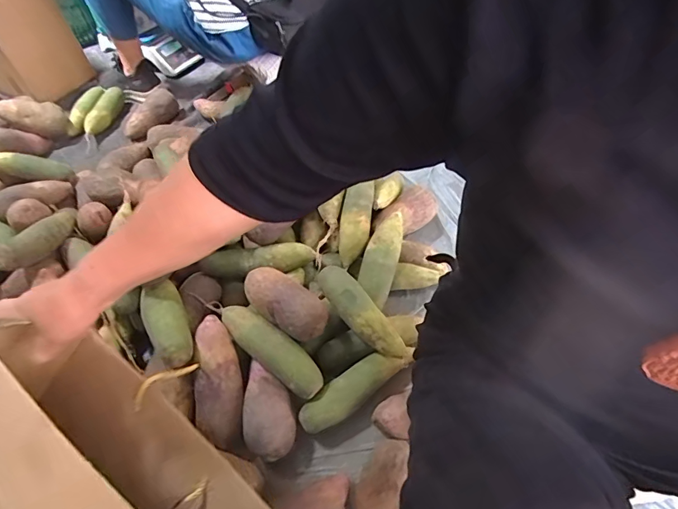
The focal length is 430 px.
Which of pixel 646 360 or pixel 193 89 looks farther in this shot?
pixel 193 89

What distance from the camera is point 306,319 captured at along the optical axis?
65.2cm

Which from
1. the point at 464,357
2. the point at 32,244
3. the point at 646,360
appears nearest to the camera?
the point at 646,360

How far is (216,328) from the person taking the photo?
2.184 feet

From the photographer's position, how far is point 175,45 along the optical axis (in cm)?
135.2

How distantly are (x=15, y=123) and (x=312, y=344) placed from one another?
102.8 centimetres

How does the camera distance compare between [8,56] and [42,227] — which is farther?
[8,56]

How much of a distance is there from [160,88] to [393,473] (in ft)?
3.879

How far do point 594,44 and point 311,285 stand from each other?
67.0 centimetres

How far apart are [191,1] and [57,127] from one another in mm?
533

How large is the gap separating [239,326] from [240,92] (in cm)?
70.3

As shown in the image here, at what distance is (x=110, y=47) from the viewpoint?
1.466 metres

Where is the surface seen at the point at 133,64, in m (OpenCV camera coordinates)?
(-0.596, -0.552, 1.244)

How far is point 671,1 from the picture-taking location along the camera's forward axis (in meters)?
0.137

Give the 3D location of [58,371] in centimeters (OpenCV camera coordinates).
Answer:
(-33.3, 13.8, 50.7)

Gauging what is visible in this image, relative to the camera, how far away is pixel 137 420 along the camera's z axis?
53.1 centimetres

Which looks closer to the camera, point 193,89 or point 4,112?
point 4,112

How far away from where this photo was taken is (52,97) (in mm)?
1489

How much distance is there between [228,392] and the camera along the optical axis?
0.634 metres

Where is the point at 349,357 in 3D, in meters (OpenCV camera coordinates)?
(0.017, 0.168, 0.695)

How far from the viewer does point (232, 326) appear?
0.674 m

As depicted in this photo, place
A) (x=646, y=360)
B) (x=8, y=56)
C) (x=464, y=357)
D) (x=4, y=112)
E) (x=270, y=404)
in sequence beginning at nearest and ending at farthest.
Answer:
(x=646, y=360) < (x=464, y=357) < (x=270, y=404) < (x=4, y=112) < (x=8, y=56)

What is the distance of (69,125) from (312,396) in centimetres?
101.7
